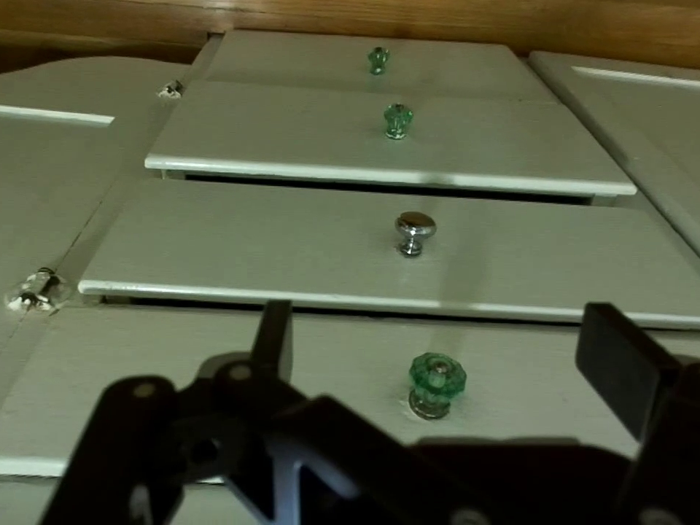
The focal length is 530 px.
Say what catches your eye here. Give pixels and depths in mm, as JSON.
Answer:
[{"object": "metal knob", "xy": [414, 230], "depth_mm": 387}]

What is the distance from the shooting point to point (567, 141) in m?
0.569

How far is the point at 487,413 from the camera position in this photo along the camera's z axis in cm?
29.5

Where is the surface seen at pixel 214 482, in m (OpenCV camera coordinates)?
(-0.068, 0.110, 0.264)

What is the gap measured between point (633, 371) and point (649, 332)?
0.273 m

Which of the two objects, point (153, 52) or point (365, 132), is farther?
point (153, 52)

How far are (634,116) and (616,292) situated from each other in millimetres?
407

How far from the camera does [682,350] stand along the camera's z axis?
347 millimetres

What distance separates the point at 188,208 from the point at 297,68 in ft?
1.120

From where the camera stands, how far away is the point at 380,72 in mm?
687

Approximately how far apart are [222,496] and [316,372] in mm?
82

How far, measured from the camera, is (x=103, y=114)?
585 mm

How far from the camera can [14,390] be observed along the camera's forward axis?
10.97 inches

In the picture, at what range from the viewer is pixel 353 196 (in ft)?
1.523

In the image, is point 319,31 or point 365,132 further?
point 319,31

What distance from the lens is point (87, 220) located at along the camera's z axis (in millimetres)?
427

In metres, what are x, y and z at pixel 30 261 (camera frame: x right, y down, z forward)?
(-0.232, -0.001, 0.381)
